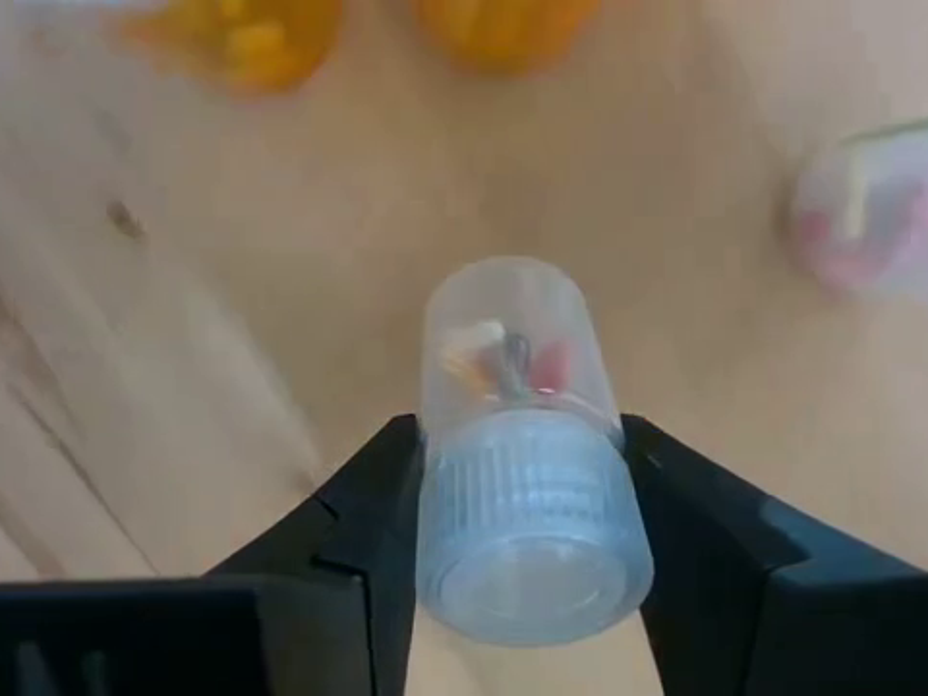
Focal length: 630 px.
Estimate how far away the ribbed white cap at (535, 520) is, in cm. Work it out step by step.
Real size ≈ 3.4 cm
Edge pixels: (535, 410), (535, 644)
Size in pixels = 644 - 410 = 234 px
Distance = focal length * real size / size in pixels = 630 * 3.4 / 234 = 9.2 cm
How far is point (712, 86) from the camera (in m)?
0.273
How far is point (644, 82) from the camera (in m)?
0.271
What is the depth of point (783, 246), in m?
0.287
